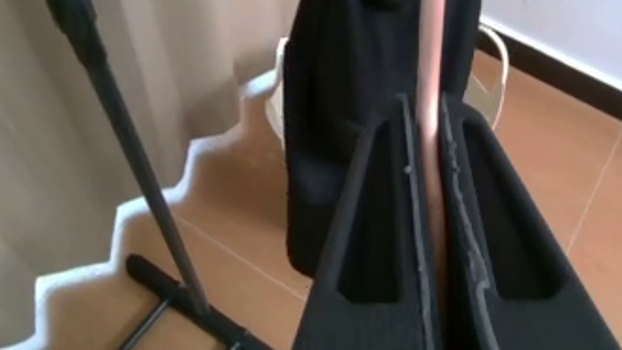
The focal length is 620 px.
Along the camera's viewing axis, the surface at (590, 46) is 140cm out.
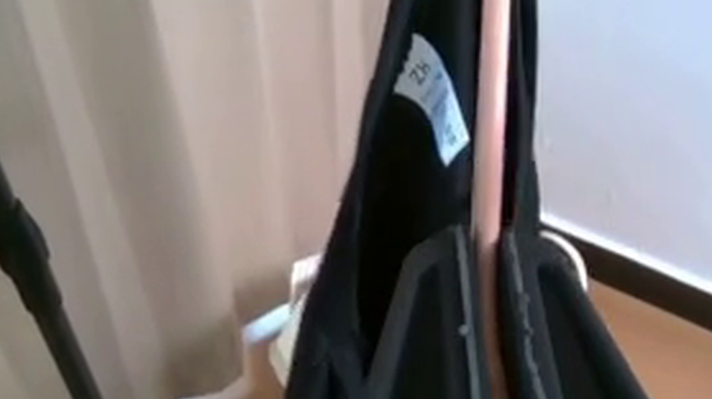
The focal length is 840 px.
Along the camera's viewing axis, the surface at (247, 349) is 154cm out.
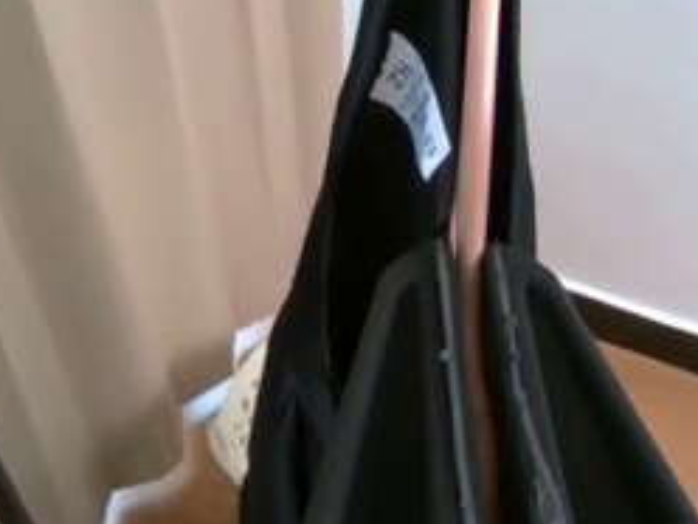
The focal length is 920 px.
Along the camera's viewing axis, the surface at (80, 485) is 133cm out.
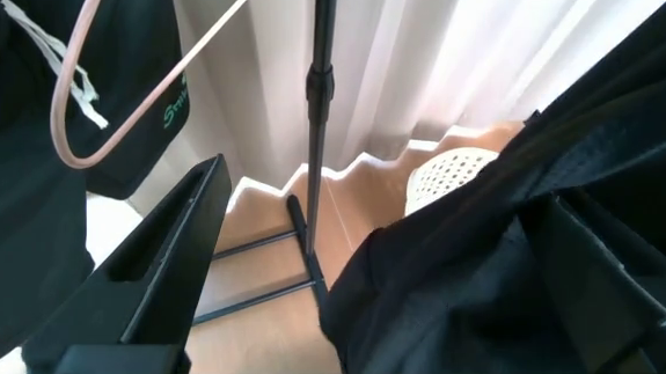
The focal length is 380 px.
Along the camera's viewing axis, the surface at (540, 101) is 137cm out.
